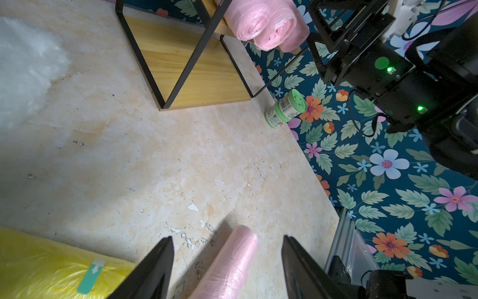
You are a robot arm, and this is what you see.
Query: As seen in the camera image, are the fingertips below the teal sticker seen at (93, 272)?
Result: no
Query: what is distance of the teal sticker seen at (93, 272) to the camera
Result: about 15.3 cm
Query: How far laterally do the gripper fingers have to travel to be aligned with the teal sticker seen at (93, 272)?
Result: left by 12.6 cm
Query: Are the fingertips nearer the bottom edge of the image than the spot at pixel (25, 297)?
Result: no
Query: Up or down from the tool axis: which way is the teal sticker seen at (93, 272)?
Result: down
